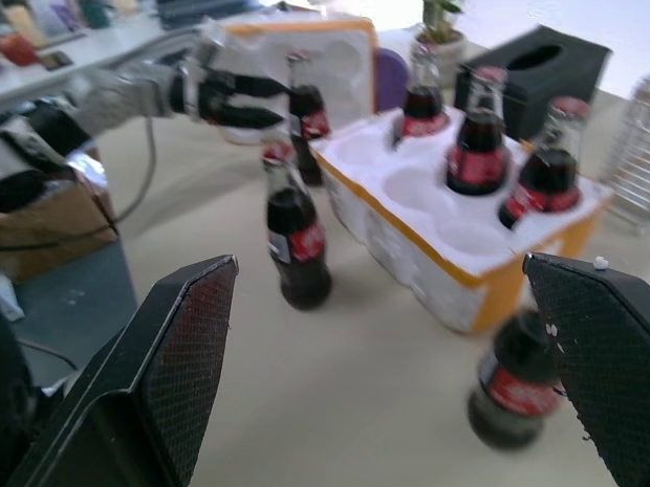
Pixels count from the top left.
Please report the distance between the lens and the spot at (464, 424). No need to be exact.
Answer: In camera coordinates, the spot at (464, 424) has a depth of 0.33 meters.
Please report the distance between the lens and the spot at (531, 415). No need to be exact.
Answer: In camera coordinates, the spot at (531, 415) has a depth of 0.27 meters.
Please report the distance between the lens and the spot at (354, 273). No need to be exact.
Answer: In camera coordinates, the spot at (354, 273) has a depth of 0.46 meters.
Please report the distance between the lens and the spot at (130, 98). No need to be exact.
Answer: In camera coordinates, the spot at (130, 98) has a depth of 0.47 meters.
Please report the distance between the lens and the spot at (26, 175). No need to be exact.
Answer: In camera coordinates, the spot at (26, 175) has a depth of 0.44 meters.
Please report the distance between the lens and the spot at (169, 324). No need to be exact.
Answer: In camera coordinates, the spot at (169, 324) has a depth of 0.07 meters.
